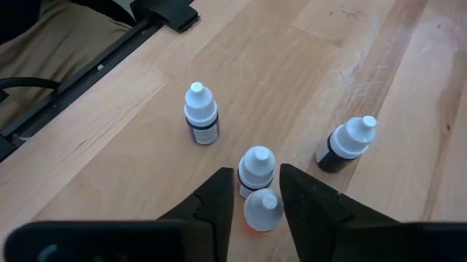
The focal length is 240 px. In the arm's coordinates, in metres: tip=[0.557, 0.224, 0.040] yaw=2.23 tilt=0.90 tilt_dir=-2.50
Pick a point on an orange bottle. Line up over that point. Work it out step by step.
Orange bottle: pixel (260, 209)
Going straight down, the gripper lands at: (257, 172)
Offset right in the image ≈ 0.000 m
Offset up in the image ≈ -0.018 m
Image right, in the arm's axes = (cos(yaw), sin(yaw)) = (cos(2.23), sin(2.23)) = (-0.612, 0.790)
Image up, in the arm's axes = (-sin(yaw), cos(yaw)) = (-0.790, -0.612)
Move = offset right · image right + offset up · image up = 0.000 · (-0.612, 0.790) + (-0.018) · (-0.790, -0.612) = (0.014, 0.011) m
Goal = tip + move = (0.557, 0.224) + (0.014, 0.011) = (0.571, 0.235) m
Distance to move = √(0.014² + 0.011²) = 0.018 m
Lined up to begin with (within 0.02 m)? 0.018 < 0.02, so yes
